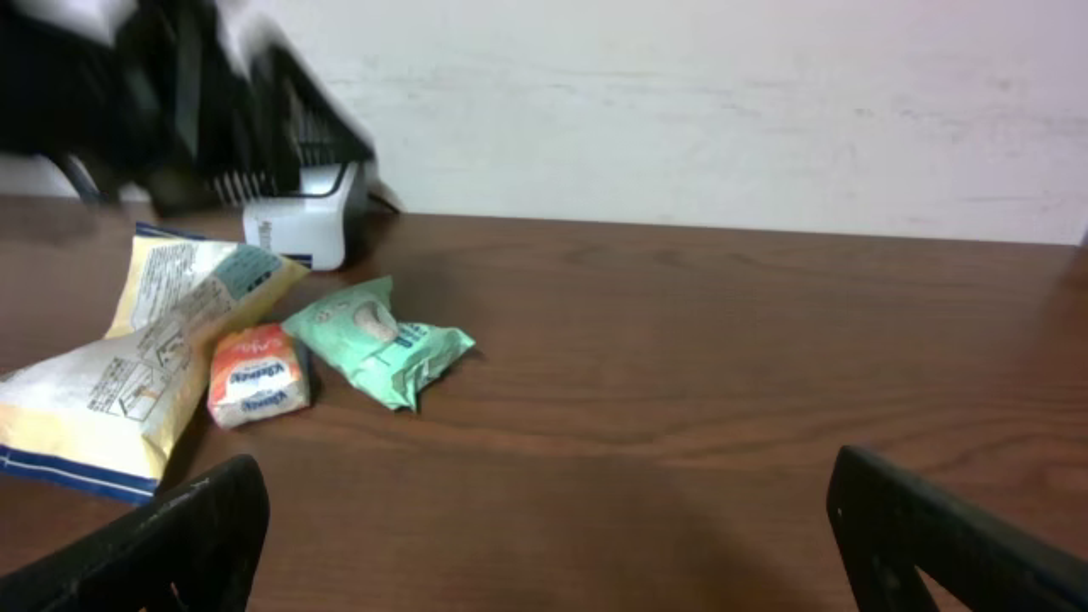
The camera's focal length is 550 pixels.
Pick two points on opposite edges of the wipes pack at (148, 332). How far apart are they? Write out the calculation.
Actual size ≈ 18.2 cm
Endpoints: (48, 478), (211, 242)
Apparent size = √((211 − 48)² + (478 − 242)²) = 287 px
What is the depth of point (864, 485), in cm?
8.5
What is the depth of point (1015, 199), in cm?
56.3
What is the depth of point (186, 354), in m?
0.321
